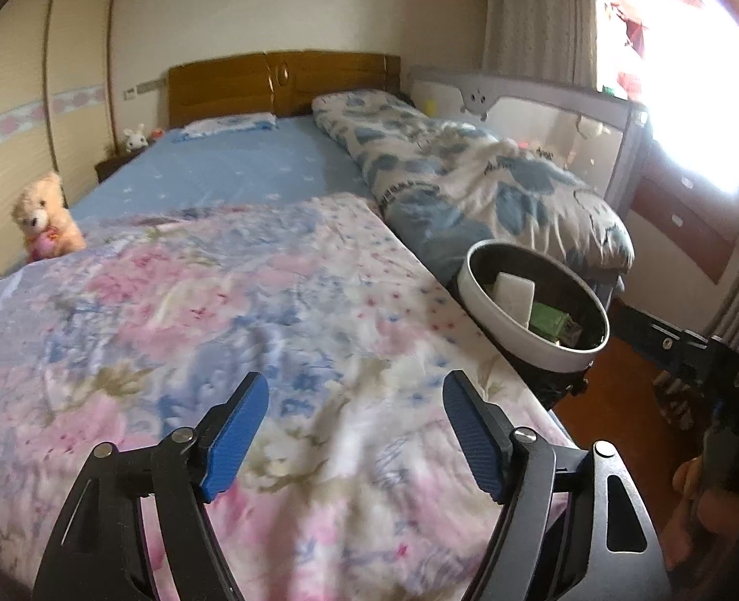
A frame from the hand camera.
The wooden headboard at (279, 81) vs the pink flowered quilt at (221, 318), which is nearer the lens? pink flowered quilt
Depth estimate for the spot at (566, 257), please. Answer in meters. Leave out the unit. 0.446
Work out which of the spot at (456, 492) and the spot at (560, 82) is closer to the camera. spot at (456, 492)
